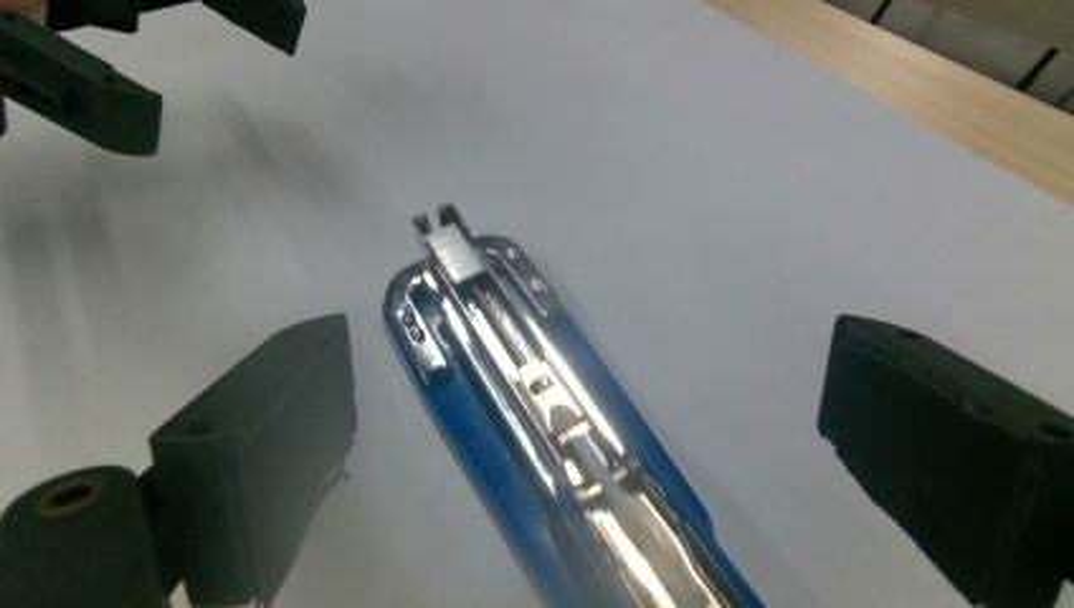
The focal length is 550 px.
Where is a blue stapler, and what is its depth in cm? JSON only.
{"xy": [593, 502], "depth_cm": 13.3}
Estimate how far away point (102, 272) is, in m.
0.23
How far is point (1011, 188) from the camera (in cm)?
23.2
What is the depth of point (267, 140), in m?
0.28
